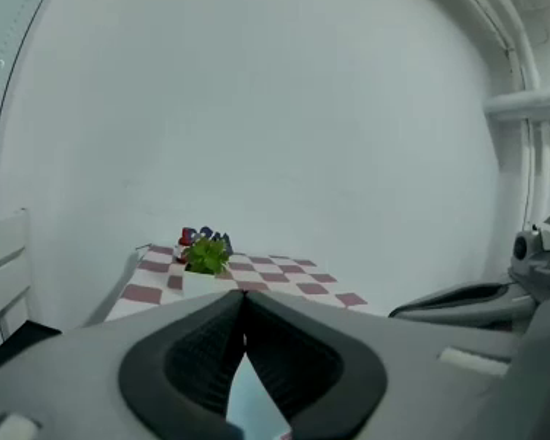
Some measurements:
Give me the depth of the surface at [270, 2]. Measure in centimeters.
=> 66.1 cm
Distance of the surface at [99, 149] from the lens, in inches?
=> 22.7 in
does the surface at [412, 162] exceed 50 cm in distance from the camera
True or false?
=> True
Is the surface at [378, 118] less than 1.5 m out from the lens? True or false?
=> True
